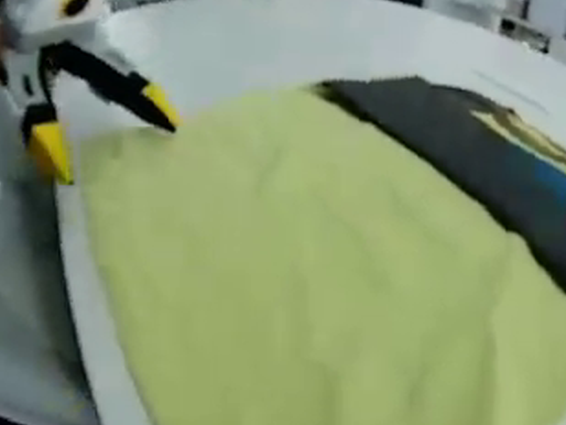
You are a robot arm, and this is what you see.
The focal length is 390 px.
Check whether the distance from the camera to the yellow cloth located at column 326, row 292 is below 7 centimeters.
No
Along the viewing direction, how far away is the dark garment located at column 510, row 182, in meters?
0.266 meters
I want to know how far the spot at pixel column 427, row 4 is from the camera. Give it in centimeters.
215.5 centimeters
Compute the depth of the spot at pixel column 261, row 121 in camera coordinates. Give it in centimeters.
33.7 centimeters
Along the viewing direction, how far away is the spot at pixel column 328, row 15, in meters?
0.871 meters
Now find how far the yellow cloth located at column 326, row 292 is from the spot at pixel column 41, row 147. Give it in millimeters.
209 millimeters
